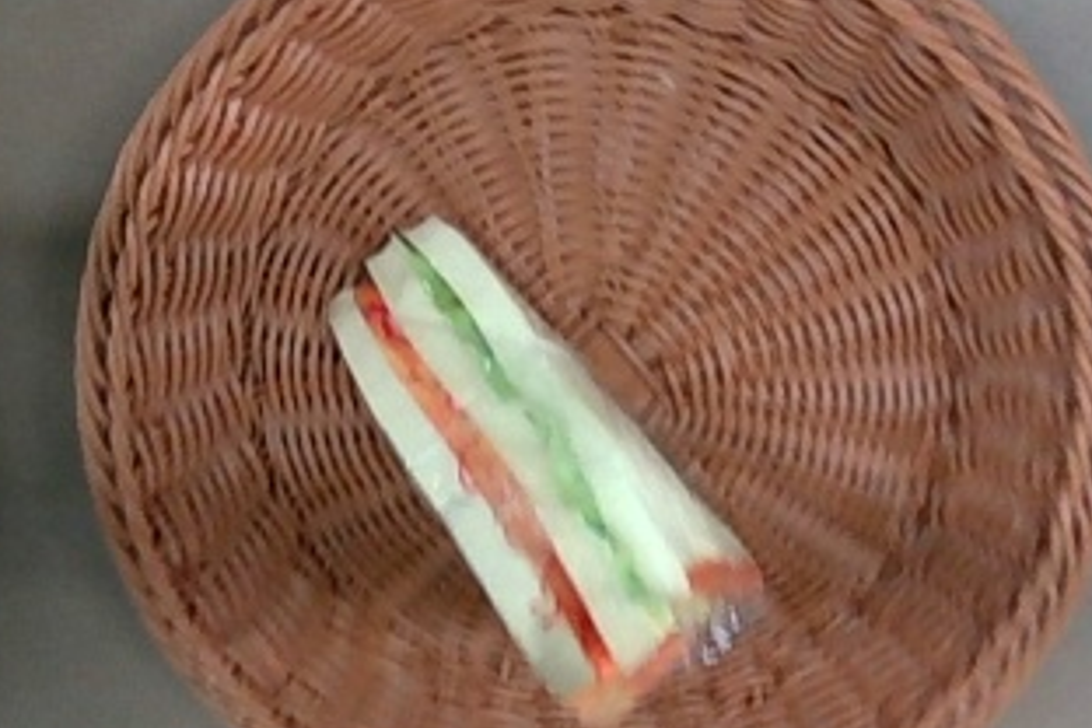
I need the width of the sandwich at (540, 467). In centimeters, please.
5.3 cm.
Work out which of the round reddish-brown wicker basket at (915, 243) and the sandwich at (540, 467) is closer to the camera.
The sandwich.
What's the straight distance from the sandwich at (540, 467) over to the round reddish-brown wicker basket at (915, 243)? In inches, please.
5.6 in.
